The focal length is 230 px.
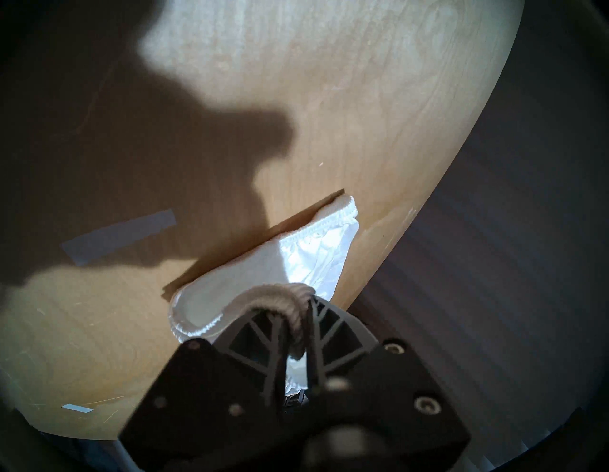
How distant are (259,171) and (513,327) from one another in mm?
1092

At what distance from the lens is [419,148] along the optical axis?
197 millimetres

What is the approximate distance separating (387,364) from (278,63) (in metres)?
0.11

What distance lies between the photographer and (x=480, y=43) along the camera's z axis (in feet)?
0.45

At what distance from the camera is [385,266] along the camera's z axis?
114.8 centimetres

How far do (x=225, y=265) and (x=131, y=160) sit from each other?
7.9 cm

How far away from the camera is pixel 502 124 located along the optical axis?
1.855ft

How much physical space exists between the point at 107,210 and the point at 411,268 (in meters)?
1.12

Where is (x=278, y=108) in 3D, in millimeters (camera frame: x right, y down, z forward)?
(-9, -51, 90)

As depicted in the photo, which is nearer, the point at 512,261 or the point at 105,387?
the point at 105,387

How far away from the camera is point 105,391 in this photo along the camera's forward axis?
160 mm

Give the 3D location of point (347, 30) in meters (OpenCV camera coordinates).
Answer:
(0.019, -0.082, 0.081)

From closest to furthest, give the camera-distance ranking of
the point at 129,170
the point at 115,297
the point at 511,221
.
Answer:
the point at 129,170, the point at 115,297, the point at 511,221

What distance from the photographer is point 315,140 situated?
11.6cm

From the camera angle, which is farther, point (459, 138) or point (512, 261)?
point (512, 261)

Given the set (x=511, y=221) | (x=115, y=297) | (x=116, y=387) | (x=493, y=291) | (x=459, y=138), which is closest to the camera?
(x=115, y=297)

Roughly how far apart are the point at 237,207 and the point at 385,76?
0.10 metres

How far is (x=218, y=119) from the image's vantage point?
79mm

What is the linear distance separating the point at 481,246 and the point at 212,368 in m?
0.96

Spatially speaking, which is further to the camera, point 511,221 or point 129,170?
point 511,221

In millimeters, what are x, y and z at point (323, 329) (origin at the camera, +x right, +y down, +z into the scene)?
(10, 40, 97)

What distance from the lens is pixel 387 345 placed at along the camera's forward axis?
3.06 inches

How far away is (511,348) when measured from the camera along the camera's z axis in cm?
74.3
